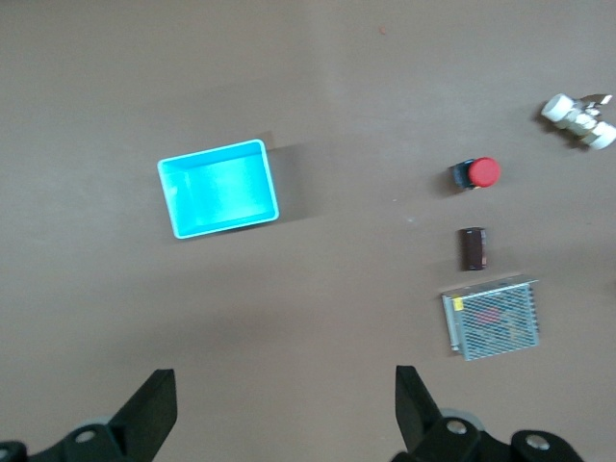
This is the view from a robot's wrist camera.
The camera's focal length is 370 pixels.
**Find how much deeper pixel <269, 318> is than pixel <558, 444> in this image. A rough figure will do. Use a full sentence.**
The offset in depth of pixel <269, 318> relative to pixel <558, 444> is 50 cm.

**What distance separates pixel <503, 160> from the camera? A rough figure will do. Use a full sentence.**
From the viewpoint of this photo, pixel <503, 160> is 55 cm away.

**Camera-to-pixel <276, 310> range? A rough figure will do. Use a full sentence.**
In camera coordinates, pixel <276, 310> has a depth of 59 cm.

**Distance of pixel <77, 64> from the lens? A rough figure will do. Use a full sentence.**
The camera is separated from pixel <77, 64> by 55 cm.

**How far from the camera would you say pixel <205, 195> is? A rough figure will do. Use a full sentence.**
The z-distance from the camera to pixel <205, 195> is 57 cm.

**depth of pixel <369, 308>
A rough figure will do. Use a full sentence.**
Pixel <369, 308> lies at roughly 59 cm from the camera.

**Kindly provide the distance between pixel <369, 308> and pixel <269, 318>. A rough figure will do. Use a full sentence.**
The distance from pixel <369, 308> to pixel <269, 318> is 16 cm.

